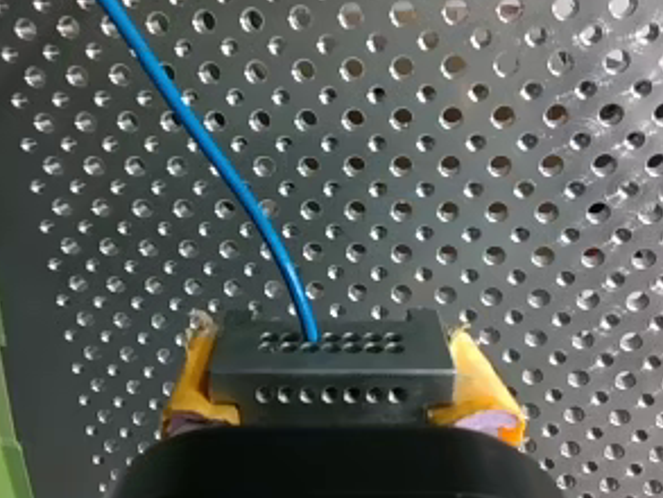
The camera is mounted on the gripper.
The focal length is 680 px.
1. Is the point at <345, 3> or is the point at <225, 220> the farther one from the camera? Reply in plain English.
The point at <225, 220> is further away.
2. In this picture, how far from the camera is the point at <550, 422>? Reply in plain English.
Its depth is about 32.5 centimetres.
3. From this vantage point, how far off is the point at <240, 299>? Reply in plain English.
It's roughly 32.6 centimetres from the lens.
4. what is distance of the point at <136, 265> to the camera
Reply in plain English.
It's about 33.2 centimetres away.
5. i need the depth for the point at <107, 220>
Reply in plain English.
32.1 centimetres or so.
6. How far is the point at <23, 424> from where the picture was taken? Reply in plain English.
Roughly 37.9 centimetres.
